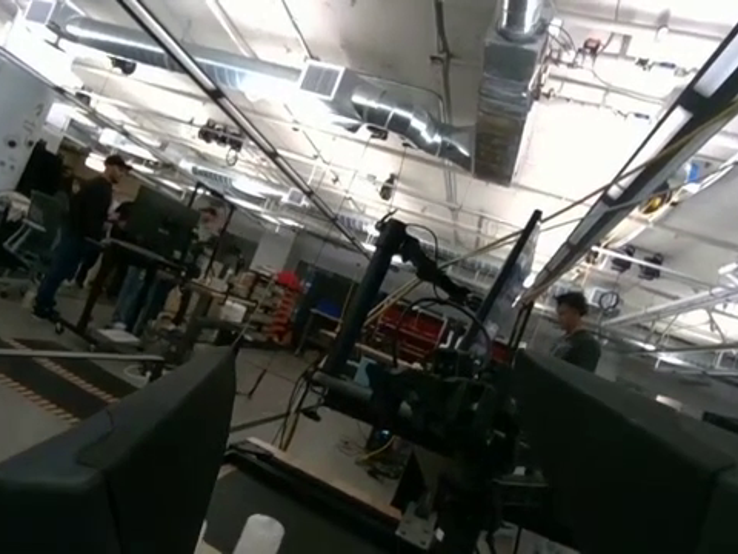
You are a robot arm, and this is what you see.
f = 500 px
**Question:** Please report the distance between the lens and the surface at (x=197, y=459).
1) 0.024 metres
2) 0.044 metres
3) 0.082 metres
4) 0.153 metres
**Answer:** 3) 0.082 metres

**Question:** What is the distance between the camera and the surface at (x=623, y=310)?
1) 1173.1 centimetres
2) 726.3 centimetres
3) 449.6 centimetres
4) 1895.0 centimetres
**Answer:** 3) 449.6 centimetres

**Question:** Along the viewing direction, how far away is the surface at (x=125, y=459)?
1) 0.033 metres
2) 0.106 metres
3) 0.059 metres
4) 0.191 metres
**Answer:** 3) 0.059 metres

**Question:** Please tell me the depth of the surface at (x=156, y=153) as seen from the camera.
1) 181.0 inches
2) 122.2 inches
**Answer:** 1) 181.0 inches

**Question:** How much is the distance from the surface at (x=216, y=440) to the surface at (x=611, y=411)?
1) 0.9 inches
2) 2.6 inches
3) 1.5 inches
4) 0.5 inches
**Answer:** 2) 2.6 inches

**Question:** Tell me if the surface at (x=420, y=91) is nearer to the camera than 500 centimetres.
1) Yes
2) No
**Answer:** 1) Yes

